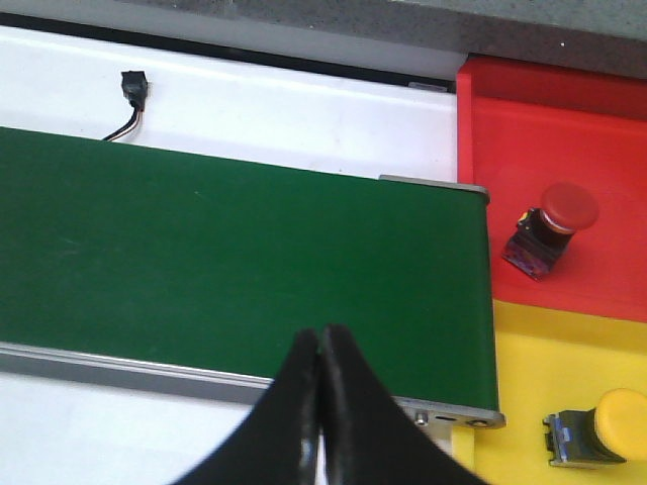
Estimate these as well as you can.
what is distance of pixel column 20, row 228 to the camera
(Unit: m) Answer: It's 0.309 m away.
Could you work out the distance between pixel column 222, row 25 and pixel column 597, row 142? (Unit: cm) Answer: ~37.2 cm
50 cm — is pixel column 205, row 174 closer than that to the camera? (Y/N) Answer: Y
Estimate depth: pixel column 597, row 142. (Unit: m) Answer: Approximately 0.475 m.
